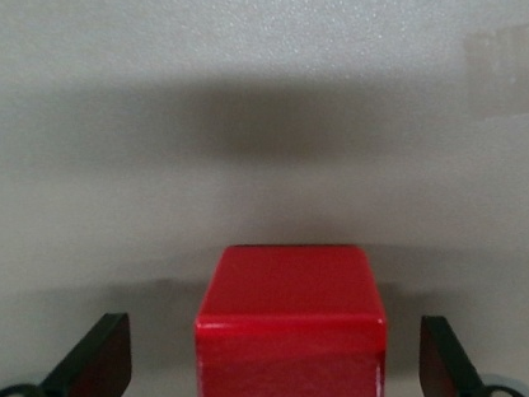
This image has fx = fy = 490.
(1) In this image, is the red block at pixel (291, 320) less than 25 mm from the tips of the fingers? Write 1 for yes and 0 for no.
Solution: 0
